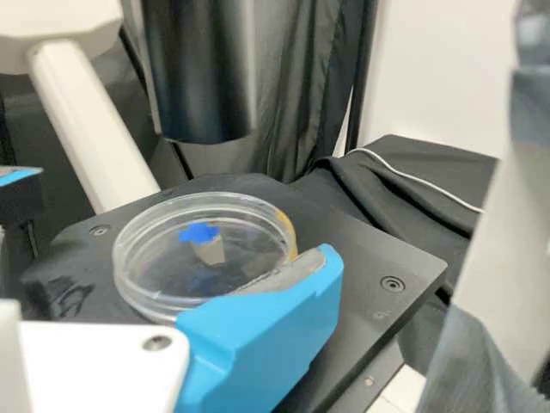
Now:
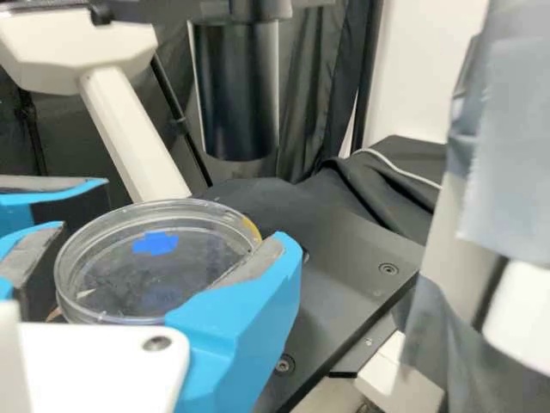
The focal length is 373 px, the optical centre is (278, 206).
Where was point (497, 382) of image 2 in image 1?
out of view
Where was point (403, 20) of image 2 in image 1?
[400, 13]
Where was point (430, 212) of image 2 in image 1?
[430, 217]
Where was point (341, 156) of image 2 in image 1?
[335, 155]
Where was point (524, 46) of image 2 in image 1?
out of view
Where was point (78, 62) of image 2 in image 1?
[22, 33]
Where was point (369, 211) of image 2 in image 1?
[364, 214]
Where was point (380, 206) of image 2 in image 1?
[376, 208]
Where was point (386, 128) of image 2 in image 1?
[381, 128]
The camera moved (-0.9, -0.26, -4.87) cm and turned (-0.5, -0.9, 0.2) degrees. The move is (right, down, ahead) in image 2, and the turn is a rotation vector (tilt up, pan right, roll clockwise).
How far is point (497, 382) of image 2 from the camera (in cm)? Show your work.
Match in image 1: out of view, so can't triangulate
Depth ~ 12.4 cm
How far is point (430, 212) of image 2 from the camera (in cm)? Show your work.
Match in image 1: (430, 217)
Lens distortion: small
With the camera's turn undone = (430, 217) rotated by (0.5, 0.9, -0.2) degrees = (437, 213)
Shift in x = 437 - 430 = 7 px, too small to triangulate
Depth ~ 69.4 cm
